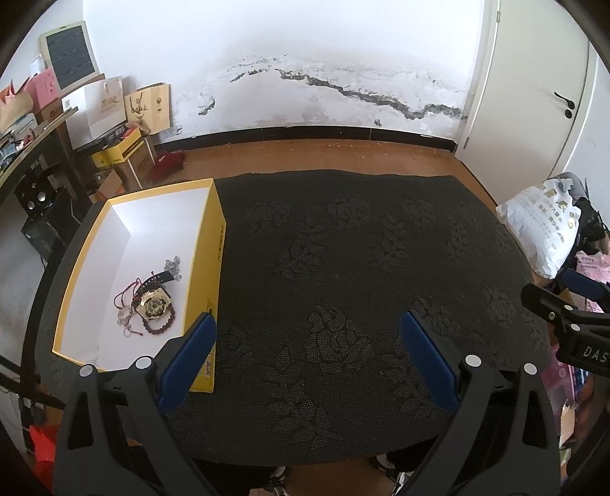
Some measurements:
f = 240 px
1. Which object has the greater depth, the spot at (273, 110) or the yellow box at (219, 244)?
the spot at (273, 110)
2. depth of the spot at (290, 384)
26.3 cm
3. Find the distance between the spot at (228, 287) and the camera.
35.0 cm
4. depth from camera for the spot at (289, 148)
148.6 cm
5. How far from the spot at (382, 91) is the yellow box at (219, 244)?
157.9 cm
6. Tell me the distance from the viewpoint to the spot at (382, 91).
130.6 cm
